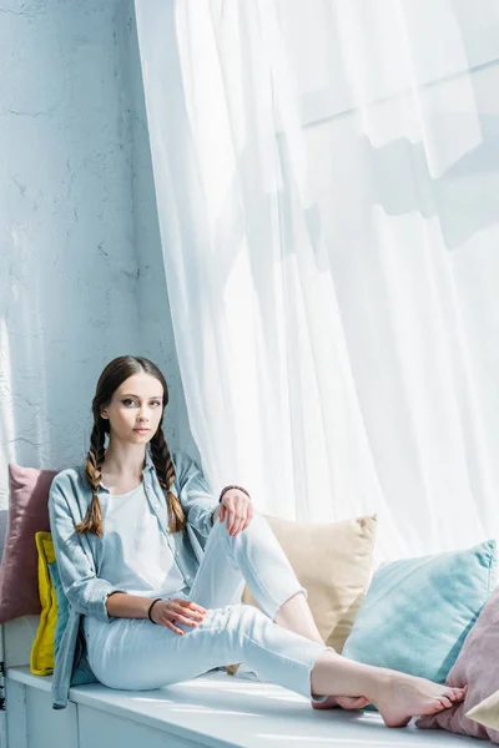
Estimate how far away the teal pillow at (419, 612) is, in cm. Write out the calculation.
Edges: (493, 540), (432, 681)
True span ≈ 32.0 cm
Apparent span = √((493 − 432)² + (681 − 540)²) = 154 px
Focal length ≈ 1020 px
Distance = focal length × true span / apparent span = 1020 × 32.0 / 154 = 211.9 cm
